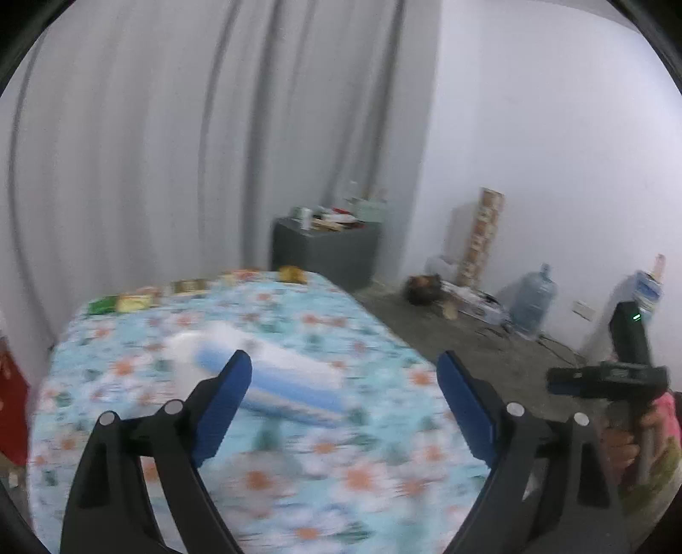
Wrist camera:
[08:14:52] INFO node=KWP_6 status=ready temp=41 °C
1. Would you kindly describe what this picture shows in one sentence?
A gripper with two dark fingers is held over a blue floral cloth in a room with grey curtains, a small grey cabinet and various items on the floor by a white wall, while a hand holds a black device at the right.
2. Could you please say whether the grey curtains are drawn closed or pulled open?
Drawn closed
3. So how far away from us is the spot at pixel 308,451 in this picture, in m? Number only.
0.222
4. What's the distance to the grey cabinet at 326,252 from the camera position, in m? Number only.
1.309
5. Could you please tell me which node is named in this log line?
The node named in the log line is KWP_6.
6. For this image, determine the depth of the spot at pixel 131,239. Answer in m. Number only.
0.859
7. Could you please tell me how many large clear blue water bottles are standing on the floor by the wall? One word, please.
One
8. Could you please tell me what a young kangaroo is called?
A joey
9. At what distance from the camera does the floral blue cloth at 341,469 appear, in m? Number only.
0.207
